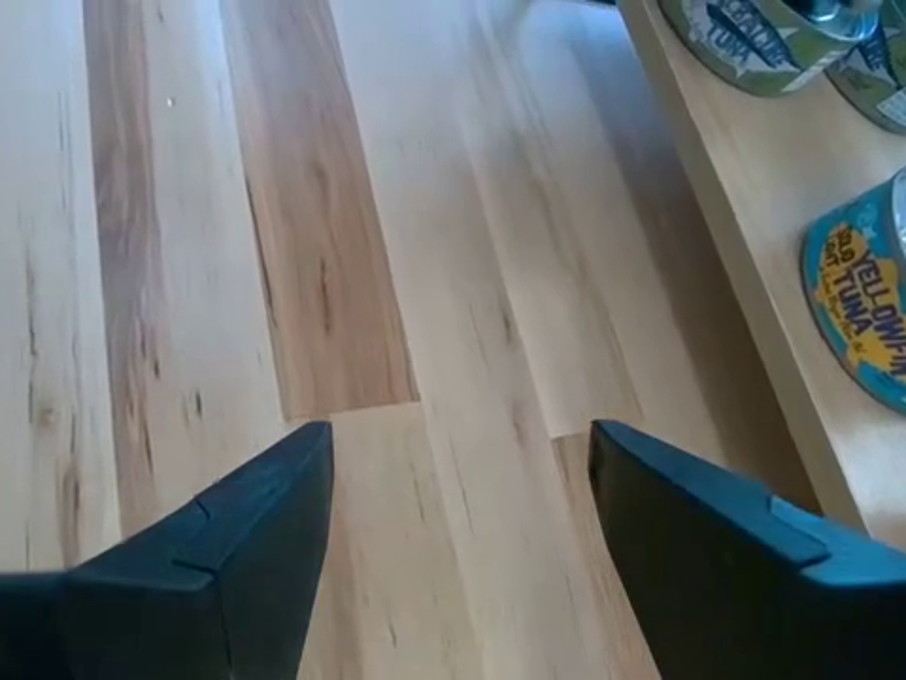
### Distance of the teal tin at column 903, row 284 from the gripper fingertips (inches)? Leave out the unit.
6

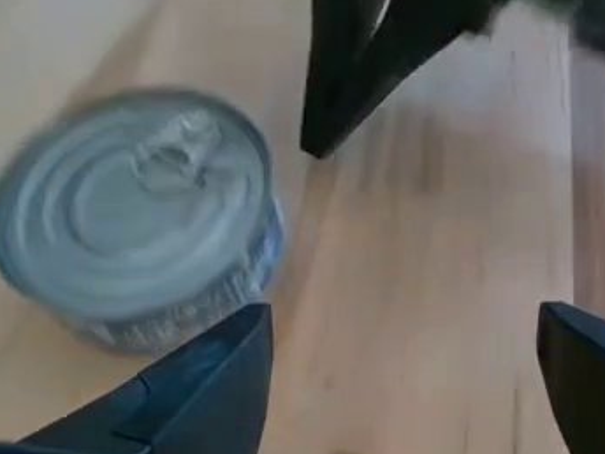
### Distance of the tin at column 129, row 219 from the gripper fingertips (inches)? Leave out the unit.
4

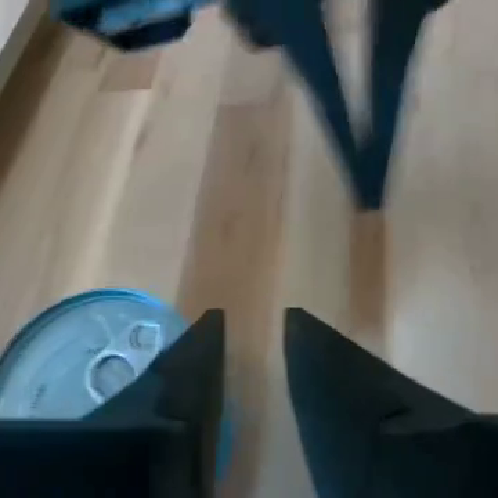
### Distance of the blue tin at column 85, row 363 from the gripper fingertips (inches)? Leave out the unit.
3

